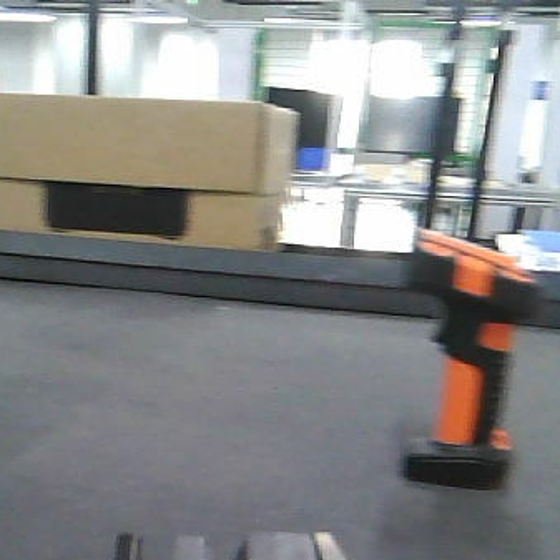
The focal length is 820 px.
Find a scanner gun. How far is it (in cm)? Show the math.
Pixel: (469, 368)
Endpoints: (444, 486), (479, 244)
Size in the image = sqrt((479 - 444)**2 + (486 - 244)**2) = 245 px
True size ~ 17.7 cm
Depth = focal length * true size / size in the image = 820 * 17.7 / 245 = 59.2 cm
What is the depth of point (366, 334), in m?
1.055
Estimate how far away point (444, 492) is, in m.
0.592
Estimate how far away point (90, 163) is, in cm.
124.9
